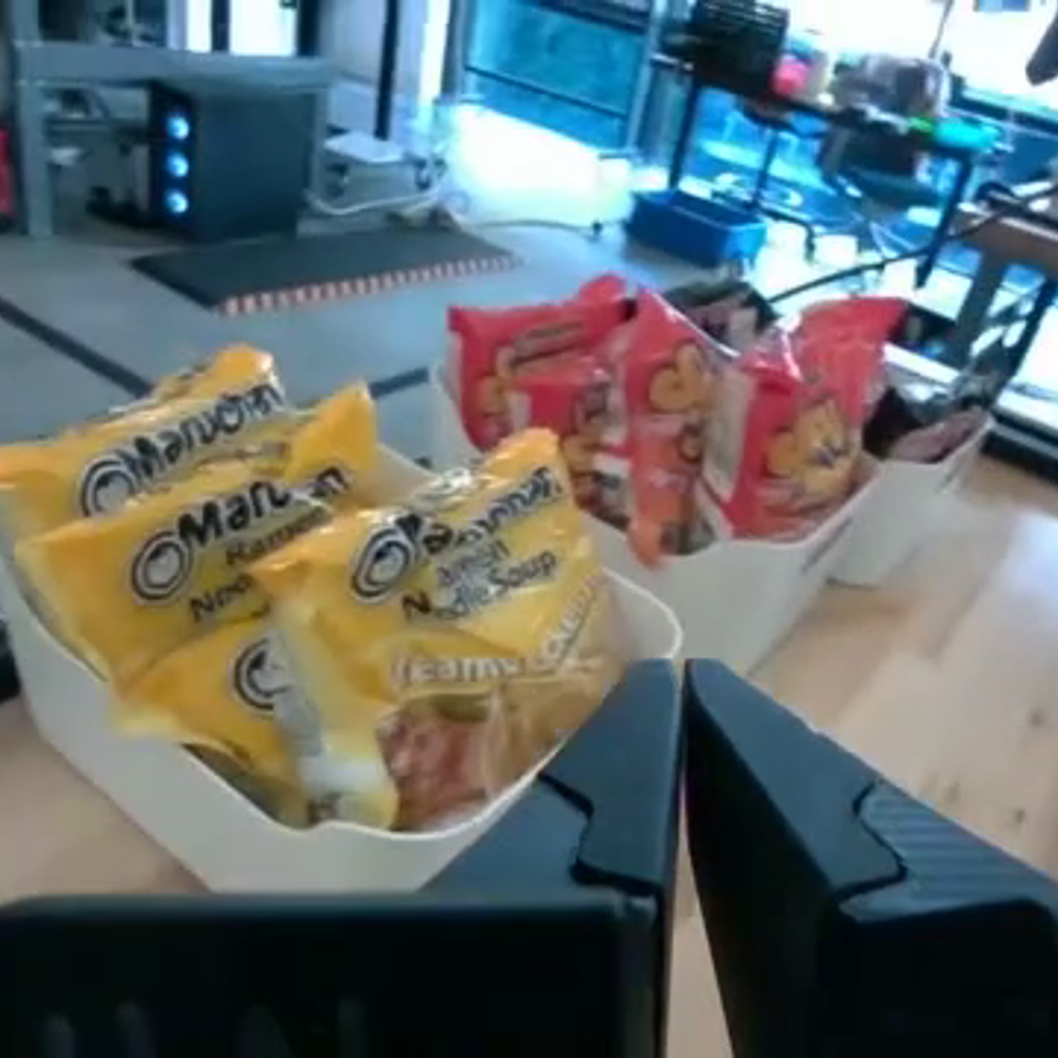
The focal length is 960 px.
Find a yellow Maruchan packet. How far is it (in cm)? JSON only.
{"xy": [139, 583], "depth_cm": 25.7}
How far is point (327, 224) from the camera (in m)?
4.079
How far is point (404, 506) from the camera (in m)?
0.265
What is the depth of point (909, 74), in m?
4.096
